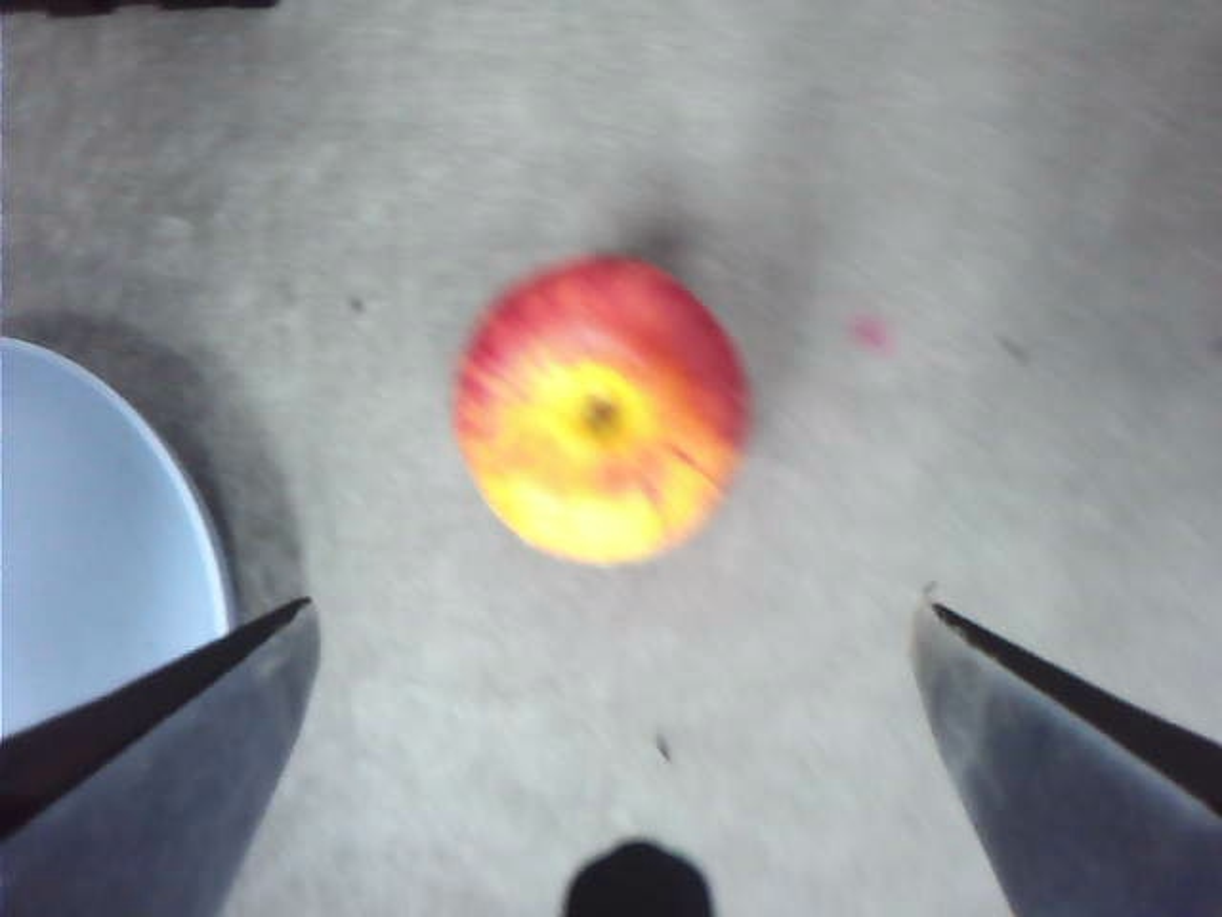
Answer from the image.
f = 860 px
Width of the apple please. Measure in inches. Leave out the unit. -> 2.7
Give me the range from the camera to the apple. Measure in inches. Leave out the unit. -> 7.9
